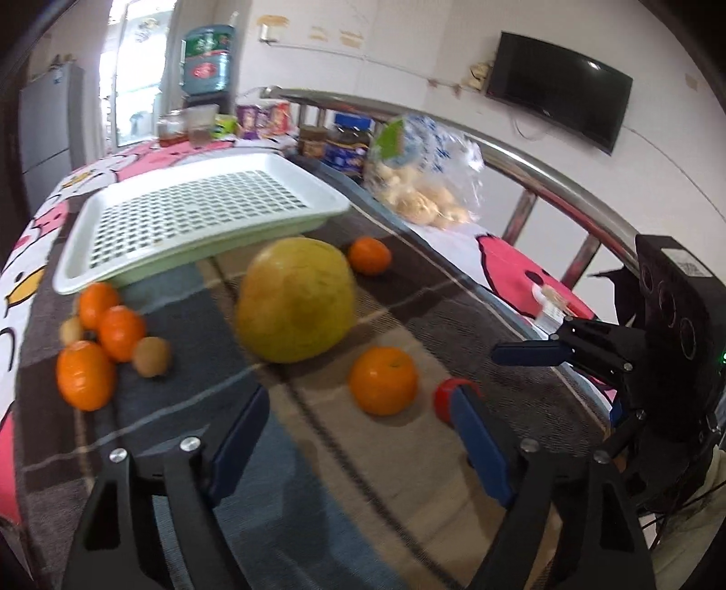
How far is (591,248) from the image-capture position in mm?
331

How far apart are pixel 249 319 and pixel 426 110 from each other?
1.961 metres

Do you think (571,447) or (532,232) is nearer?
(571,447)

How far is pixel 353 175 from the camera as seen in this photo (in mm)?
416

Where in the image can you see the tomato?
(443,398)

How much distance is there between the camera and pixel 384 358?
15.7cm

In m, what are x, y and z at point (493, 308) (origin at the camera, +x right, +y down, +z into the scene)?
(0.139, -0.004, 0.266)

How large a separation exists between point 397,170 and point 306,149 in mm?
247

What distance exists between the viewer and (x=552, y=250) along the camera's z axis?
118.4 cm

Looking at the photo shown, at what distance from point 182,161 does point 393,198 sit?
471mm

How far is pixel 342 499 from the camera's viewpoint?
122mm

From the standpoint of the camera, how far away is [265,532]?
100 mm

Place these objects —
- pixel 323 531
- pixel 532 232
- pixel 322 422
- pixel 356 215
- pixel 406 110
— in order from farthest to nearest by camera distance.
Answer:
pixel 532 232
pixel 406 110
pixel 356 215
pixel 322 422
pixel 323 531

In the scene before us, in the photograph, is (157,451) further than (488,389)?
No

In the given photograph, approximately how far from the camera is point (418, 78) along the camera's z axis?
1290 mm

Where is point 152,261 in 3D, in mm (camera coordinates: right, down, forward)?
(-177, -44, 188)

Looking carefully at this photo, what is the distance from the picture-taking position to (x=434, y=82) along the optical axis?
130.8 centimetres

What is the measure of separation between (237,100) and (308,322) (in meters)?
1.358
